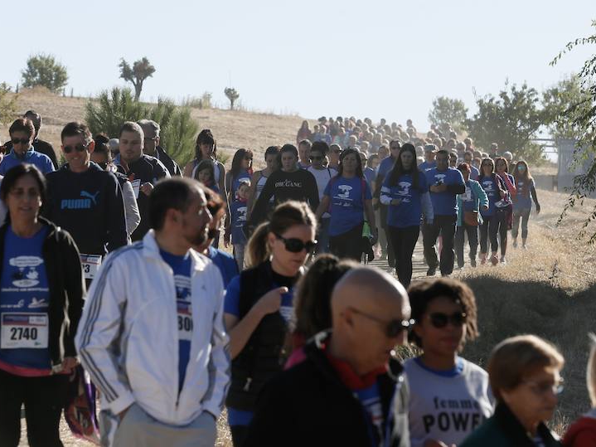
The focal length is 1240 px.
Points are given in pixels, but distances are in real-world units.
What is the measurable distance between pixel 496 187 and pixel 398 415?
1782cm

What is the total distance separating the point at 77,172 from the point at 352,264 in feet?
14.2

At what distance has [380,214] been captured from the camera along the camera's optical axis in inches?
837

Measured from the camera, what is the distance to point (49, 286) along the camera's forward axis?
249 inches

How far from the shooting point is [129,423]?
5056 millimetres

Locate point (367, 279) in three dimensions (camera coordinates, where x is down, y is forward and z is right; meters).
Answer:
(0.18, 3.89, 0.22)

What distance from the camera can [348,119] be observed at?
1758 inches

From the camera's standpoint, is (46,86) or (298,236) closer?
(298,236)

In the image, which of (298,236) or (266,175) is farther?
(266,175)

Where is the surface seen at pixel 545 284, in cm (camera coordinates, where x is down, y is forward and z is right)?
(82, 1660, 332)

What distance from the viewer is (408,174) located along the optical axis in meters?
15.7

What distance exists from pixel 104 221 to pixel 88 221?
0.37 feet

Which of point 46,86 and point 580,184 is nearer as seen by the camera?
point 580,184

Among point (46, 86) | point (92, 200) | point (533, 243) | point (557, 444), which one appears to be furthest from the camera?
point (46, 86)

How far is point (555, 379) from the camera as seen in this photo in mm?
4399

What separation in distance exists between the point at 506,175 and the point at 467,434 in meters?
18.3

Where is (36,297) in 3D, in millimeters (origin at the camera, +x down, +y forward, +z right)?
(376, 6319, -1336)

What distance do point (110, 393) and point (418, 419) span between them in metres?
1.27

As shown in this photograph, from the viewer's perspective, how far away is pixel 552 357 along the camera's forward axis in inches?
173

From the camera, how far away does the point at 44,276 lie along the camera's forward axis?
633 centimetres

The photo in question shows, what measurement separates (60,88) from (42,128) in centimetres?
2951

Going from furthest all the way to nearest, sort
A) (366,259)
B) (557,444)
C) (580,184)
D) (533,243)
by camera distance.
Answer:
(533,243) → (580,184) → (366,259) → (557,444)

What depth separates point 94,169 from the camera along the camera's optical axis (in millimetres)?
8652
